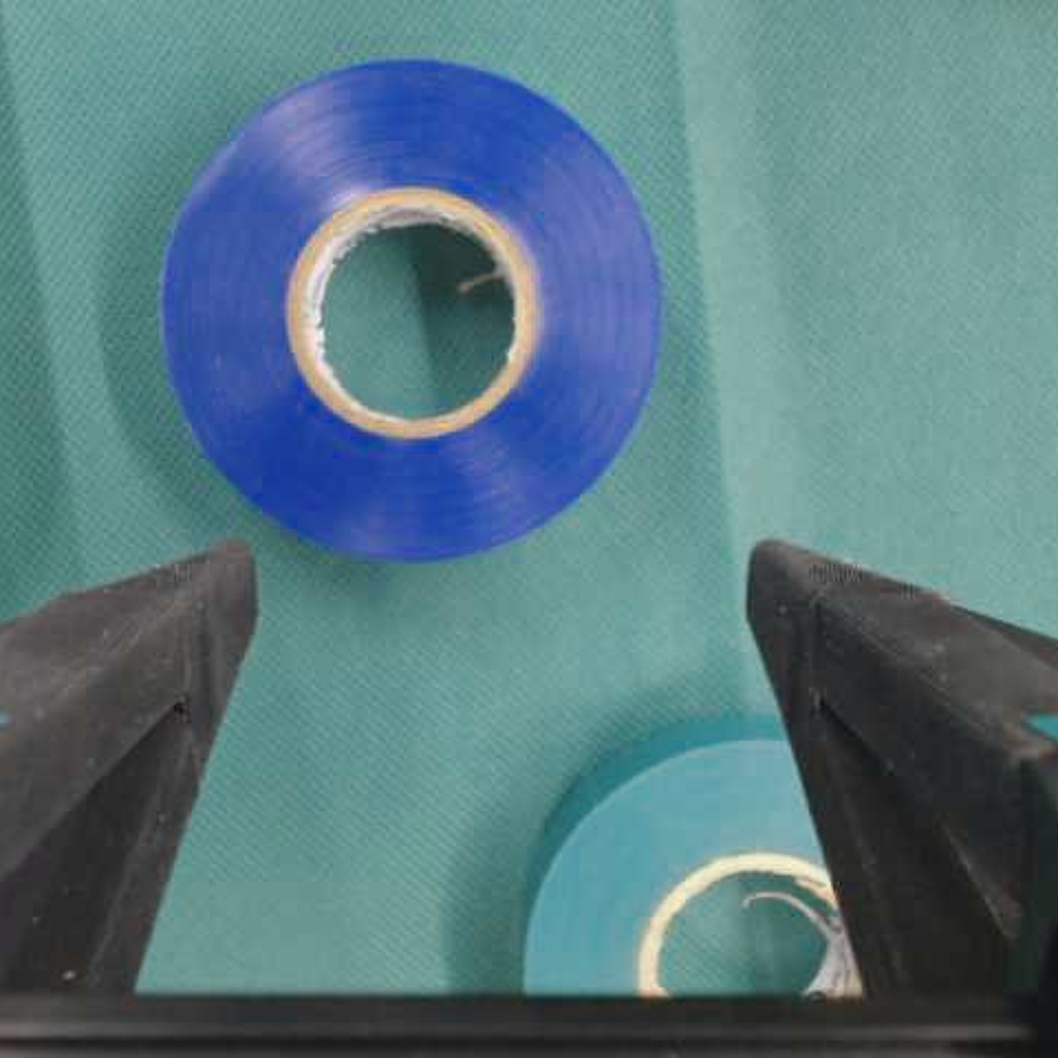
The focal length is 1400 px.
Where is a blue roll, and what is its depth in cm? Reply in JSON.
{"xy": [382, 144], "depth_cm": 20.7}
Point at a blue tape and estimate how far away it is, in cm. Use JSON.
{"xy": [706, 792], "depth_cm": 21.4}
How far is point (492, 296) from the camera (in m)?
0.225
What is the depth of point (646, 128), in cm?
22.4
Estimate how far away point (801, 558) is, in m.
0.149
